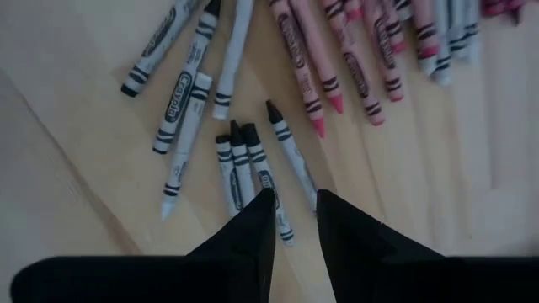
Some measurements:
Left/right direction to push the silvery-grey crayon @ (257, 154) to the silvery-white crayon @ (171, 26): left.
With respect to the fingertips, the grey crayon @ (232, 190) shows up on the left side of the frame.
